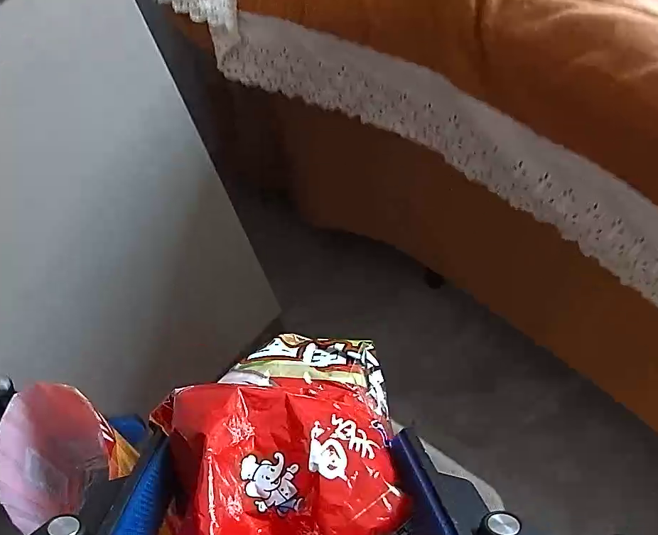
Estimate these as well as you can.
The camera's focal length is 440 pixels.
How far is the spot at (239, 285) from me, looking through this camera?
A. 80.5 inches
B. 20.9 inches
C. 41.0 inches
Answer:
B
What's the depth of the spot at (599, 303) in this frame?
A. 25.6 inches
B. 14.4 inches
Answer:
B
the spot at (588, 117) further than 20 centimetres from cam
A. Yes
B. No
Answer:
A
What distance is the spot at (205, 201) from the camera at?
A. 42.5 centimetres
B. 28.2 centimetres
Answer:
A
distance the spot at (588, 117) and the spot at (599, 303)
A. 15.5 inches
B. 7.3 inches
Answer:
B
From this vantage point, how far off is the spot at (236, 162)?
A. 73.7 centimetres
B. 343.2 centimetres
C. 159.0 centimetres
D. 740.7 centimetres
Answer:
A
